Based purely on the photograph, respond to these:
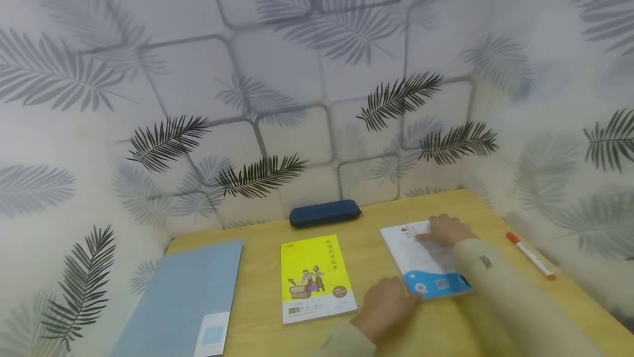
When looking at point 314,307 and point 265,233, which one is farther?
point 265,233

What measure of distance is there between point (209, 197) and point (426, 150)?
668 millimetres

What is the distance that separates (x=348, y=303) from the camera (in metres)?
0.570

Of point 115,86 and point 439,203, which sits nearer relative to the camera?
point 115,86

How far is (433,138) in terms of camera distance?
74.2 cm

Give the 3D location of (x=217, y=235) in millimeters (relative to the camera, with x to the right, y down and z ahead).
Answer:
(-320, 204, 835)

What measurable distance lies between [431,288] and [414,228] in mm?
186

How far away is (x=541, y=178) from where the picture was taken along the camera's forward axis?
57.1 cm

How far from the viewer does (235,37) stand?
53.9 cm

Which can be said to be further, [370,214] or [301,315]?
[370,214]

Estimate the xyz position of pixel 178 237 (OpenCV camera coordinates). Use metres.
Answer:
(-0.438, 0.207, 0.817)

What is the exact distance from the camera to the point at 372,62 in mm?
609

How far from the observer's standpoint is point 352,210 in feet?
2.610

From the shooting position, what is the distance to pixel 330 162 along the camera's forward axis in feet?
2.486

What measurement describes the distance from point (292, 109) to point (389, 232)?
45.5cm

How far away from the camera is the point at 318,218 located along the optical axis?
79.7cm

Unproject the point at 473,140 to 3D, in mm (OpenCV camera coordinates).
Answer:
(458, -125, 744)

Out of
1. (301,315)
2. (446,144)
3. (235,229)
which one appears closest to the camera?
(301,315)

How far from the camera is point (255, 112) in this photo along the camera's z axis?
0.640 meters

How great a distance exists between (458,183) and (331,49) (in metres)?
0.616

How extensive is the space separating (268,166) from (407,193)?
1.520 feet

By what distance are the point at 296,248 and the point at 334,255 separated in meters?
0.112

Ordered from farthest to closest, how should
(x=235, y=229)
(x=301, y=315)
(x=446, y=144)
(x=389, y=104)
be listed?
1. (x=235, y=229)
2. (x=446, y=144)
3. (x=389, y=104)
4. (x=301, y=315)
